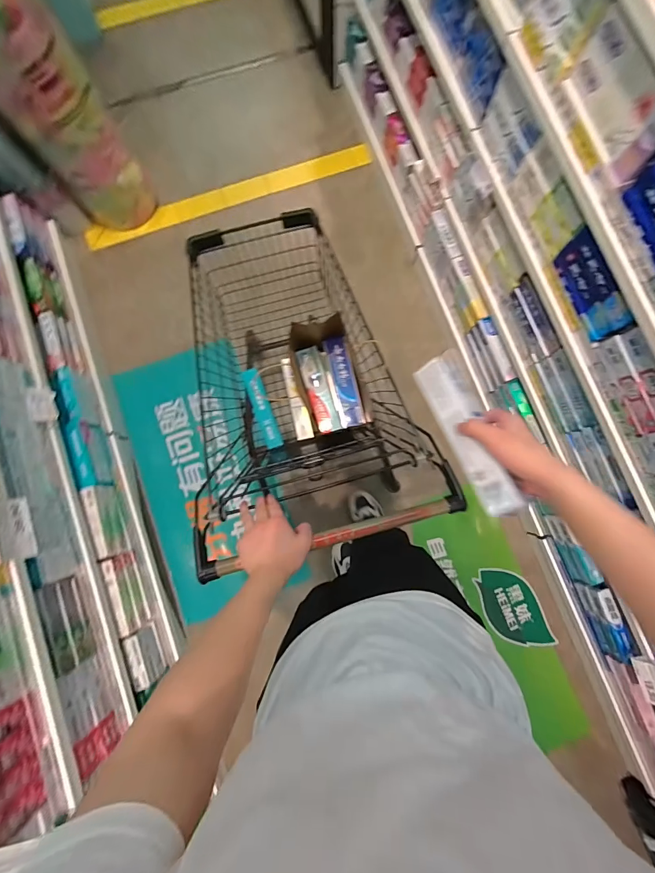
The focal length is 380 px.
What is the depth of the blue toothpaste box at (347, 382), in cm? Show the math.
Endpoints: (333, 337), (354, 427)
Real span ≈ 23.6 cm
Apparent span = √((354 - 333)² + (427 - 337)²) = 92 px
Distance from the camera = focal length · real span / apparent span = 380 · 23.6 / 92 = 97.5 cm
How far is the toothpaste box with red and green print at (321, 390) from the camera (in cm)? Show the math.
Endpoints: (308, 348), (330, 432)
Real span ≈ 23.0 cm
Apparent span = √((330 - 308)² + (432 - 348)²) = 87 px
Distance from the camera = focal length · real span / apparent span = 380 · 23.0 / 87 = 100.5 cm
